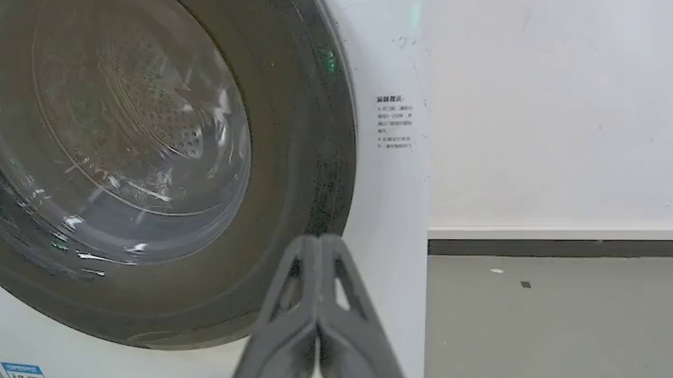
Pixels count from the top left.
> Would the spot at [569, 8] be farther from the viewpoint than the spot at [375, 101]? Return a boolean.
true
> Distance of the spot at [637, 254] from the lens in m? A rough figure will do. Answer in a sentence.
The camera depth at the spot at [637, 254] is 0.99 m.
> Checking: how far is the spot at [311, 105] from the spot at [375, 101] in m? A rough figure will do. Answer in a sentence.
The distance from the spot at [311, 105] to the spot at [375, 101] is 0.06 m.
> Guess how far the spot at [311, 105] is from the lens. I need it in m. A rough figure will do. Answer in a sentence.
The spot at [311, 105] appears at a camera distance of 0.37 m.
